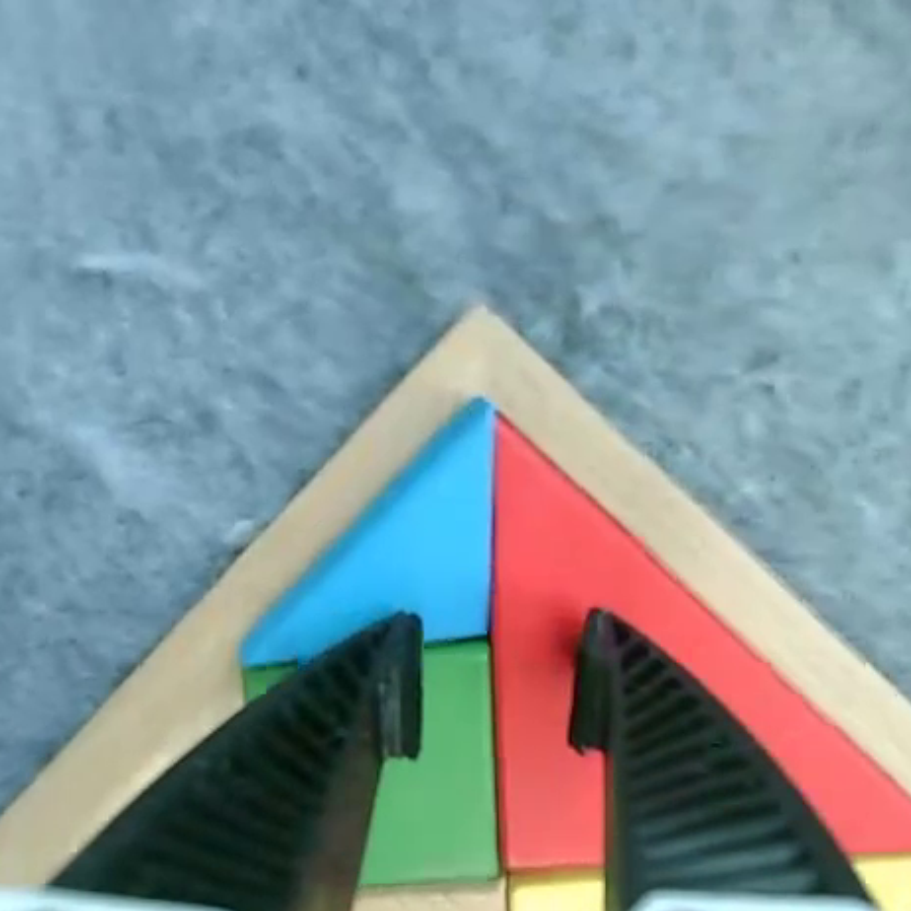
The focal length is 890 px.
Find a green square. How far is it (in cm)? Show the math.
Position in the image: (436, 833)
Edges: (422, 659), (430, 881)
Apparent size = sqrt((430 - 422)**2 + (881 - 659)**2) = 222 px
Physical size ~ 3.3 cm
Distance from the camera = focal length * physical size / apparent size = 890 * 3.3 / 222 = 13.2 cm
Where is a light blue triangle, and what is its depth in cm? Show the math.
Position in the image: (413, 553)
Edges: (354, 523), (473, 636)
Apparent size = sqrt((473 - 354)**2 + (636 - 523)**2) = 164 px
Physical size ~ 2.3 cm
Distance from the camera = focal length * physical size / apparent size = 890 * 2.3 / 164 = 12.5 cm
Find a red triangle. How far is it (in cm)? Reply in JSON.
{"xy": [566, 560], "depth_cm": 12.5}
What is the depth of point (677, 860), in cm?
8.2
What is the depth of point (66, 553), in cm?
13.1
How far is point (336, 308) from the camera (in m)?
0.13
